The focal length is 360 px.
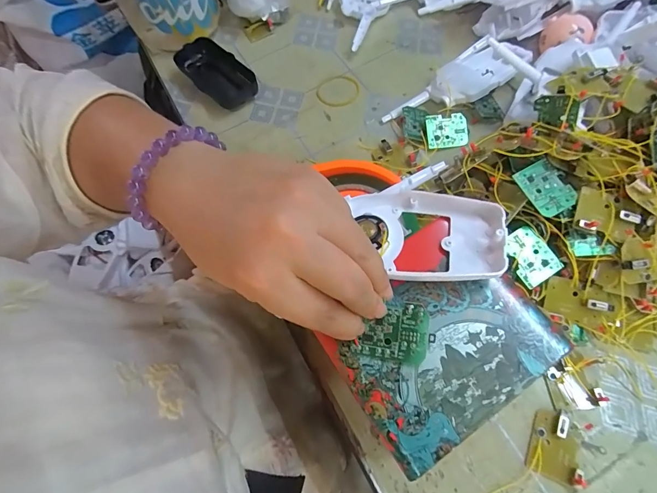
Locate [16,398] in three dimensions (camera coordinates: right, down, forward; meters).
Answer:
(-0.150, 0.073, 0.179)

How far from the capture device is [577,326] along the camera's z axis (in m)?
0.27

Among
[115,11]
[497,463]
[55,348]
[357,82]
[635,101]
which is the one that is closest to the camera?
[55,348]

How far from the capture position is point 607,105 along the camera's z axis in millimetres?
291

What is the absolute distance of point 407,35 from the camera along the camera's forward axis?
425mm

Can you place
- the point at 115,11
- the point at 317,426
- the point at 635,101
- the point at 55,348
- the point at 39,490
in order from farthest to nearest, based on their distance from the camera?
the point at 115,11, the point at 317,426, the point at 635,101, the point at 55,348, the point at 39,490

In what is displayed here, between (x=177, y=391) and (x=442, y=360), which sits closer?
(x=442, y=360)

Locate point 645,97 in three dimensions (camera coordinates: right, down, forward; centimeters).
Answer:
(26.2, -12.3, 28.1)

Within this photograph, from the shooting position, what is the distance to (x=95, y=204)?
27.0 cm

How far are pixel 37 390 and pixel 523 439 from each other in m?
0.31

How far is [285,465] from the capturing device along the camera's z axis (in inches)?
12.20

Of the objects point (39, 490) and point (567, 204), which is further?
point (567, 204)

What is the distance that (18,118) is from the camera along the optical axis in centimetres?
23.6

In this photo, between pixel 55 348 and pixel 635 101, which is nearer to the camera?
pixel 55 348

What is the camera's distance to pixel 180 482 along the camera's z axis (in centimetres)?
21.9

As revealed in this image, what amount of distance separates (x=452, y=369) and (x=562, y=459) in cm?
13.7

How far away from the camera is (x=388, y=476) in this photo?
0.26m

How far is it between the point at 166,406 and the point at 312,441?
0.529 ft

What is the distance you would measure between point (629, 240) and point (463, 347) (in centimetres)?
16.6

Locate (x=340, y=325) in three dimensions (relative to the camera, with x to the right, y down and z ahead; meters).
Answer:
(0.006, 0.039, 0.176)

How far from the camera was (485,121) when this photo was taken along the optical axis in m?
0.36

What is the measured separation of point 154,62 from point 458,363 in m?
0.50

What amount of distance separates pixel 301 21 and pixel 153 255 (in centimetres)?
42.3
